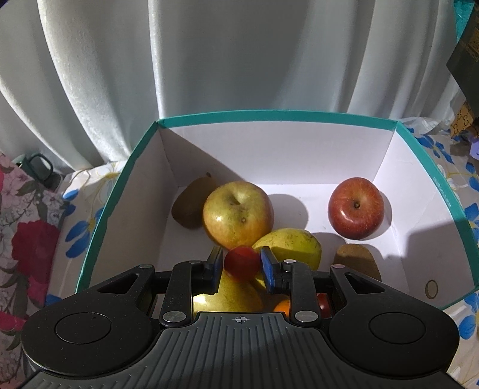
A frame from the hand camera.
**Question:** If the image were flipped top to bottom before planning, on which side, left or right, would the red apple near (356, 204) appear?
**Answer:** right

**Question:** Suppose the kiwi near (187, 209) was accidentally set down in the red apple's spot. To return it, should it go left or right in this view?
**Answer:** left

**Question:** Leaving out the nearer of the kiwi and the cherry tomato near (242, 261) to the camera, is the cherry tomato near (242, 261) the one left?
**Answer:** no

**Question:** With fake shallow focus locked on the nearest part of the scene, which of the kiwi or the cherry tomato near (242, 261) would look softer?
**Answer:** the kiwi

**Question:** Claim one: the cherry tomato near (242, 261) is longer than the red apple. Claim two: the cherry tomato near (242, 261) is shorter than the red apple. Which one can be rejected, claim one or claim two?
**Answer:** claim one

